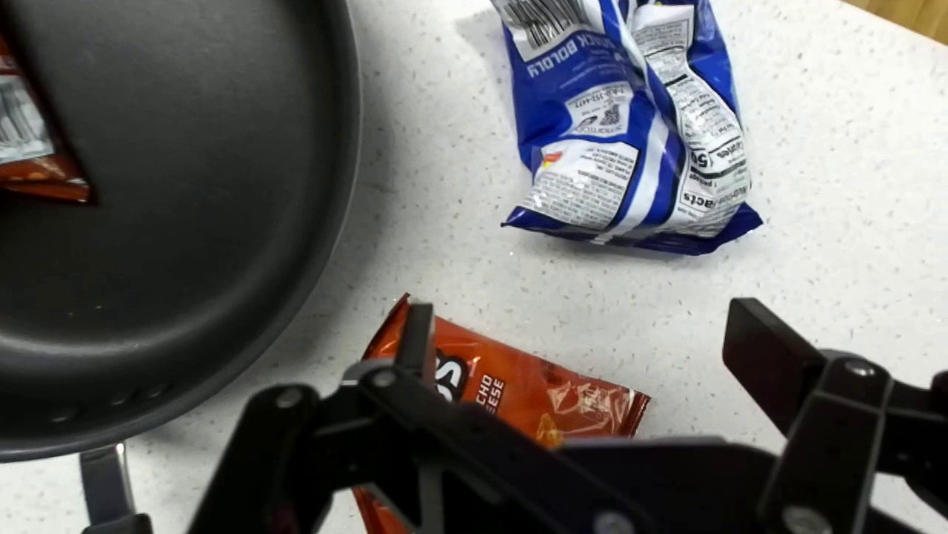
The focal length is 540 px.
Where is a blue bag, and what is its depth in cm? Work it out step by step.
Pixel: (629, 133)
Opposite edges: (516, 132), (740, 119)
Size in pixels = √((740 - 516)² + (132 - 119)²) = 224 px
Real size ≈ 10.0 cm
Depth = focal length · real size / size in pixels = 540 · 10.0 / 224 = 24.1 cm
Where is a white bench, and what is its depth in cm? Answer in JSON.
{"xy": [436, 186], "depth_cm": 27.0}
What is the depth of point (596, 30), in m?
0.21
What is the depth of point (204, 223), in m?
0.26
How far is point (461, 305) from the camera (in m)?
0.28
